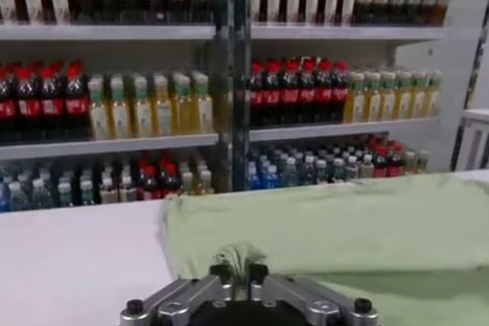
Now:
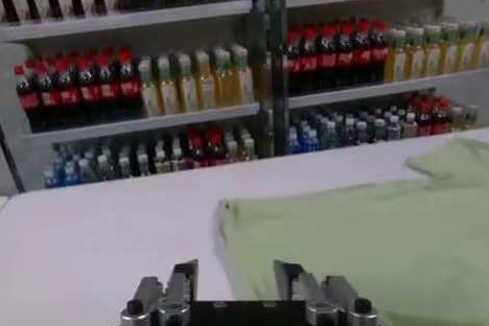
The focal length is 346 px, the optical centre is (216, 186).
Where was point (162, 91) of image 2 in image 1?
[113, 113]
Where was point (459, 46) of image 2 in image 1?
[412, 94]
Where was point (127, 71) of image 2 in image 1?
[75, 88]
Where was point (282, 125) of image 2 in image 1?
[241, 160]
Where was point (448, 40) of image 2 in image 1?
[402, 87]
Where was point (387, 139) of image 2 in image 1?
[345, 179]
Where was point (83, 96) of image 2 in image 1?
[20, 110]
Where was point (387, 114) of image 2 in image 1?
[345, 154]
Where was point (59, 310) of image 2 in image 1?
out of view
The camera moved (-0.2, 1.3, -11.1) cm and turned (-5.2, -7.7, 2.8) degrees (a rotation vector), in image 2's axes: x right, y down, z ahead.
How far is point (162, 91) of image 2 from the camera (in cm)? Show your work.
Same point in image 1: (113, 113)
Lens distortion: small
With the camera's turn undone = (113, 113) rotated by (5.2, 7.7, -2.8) degrees = (156, 86)
Disparity in x = 156 - 162 = -6 px, too small to triangulate
Estimated depth ~ 128.1 cm
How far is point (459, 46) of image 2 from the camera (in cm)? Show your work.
Same point in image 1: (412, 94)
Lens distortion: small
With the camera's turn undone = (412, 94) rotated by (5.2, 7.7, -2.8) degrees = (480, 37)
Disparity in x = 480 - 459 = 21 px
Pixels from centre = 480 - 216 = 264 px
Depth = (focal length * move right - pixels from centre * move ahead) / disparity = (346 * (-0.2) - 264 * (-11.1)) / 21 = (-69.2 - (-2930.4)) / 21 = 2861.2 / 21 = 136.2 cm
